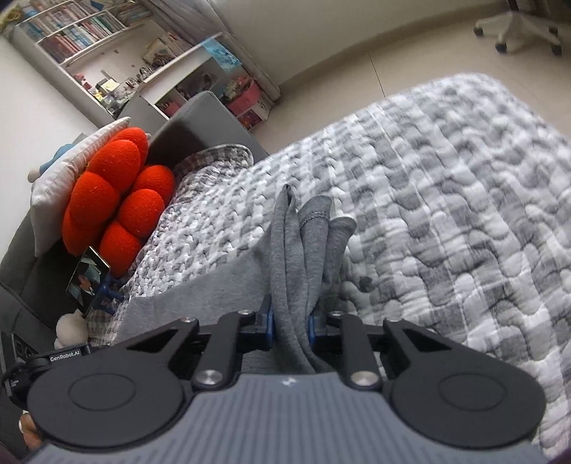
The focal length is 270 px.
**Could you check if the garment located at (x=303, y=250) is closer to the camera than 0.2 m?**
yes

**Which one is more distant from the lens: pixel (x=180, y=164) or the orange cushion located at (x=114, y=200)?**
pixel (x=180, y=164)

**Has pixel (x=436, y=224) got more than 0.4 m of space between it and the camera?**
no

**How much distance separates the camera from pixel (x=178, y=276)?**
0.345 m

**the depth at pixel (x=488, y=82)?**
0.196 m

**Pick the farther one: pixel (x=145, y=36) or pixel (x=144, y=285).**
pixel (x=145, y=36)

